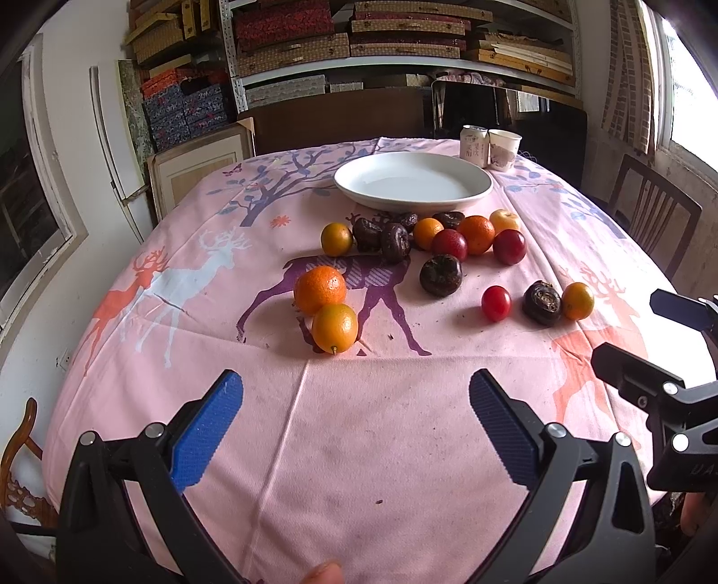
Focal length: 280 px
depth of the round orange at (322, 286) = 22 centimetres
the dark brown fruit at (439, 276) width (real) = 4 centimetres
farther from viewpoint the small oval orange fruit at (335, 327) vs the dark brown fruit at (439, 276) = The dark brown fruit
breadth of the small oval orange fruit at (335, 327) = 3 centimetres
